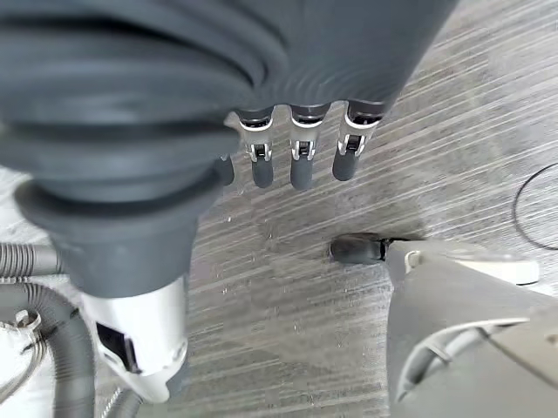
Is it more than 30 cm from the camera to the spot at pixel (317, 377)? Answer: Yes
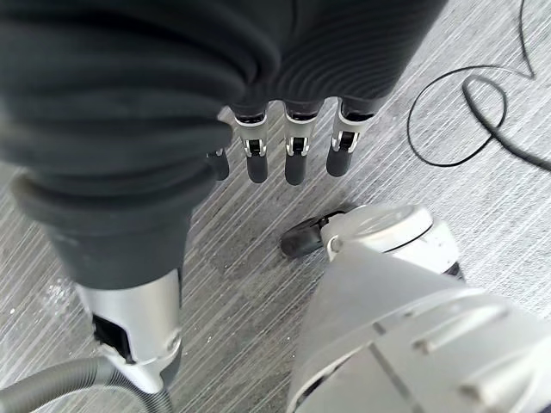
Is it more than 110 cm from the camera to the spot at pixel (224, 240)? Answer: No
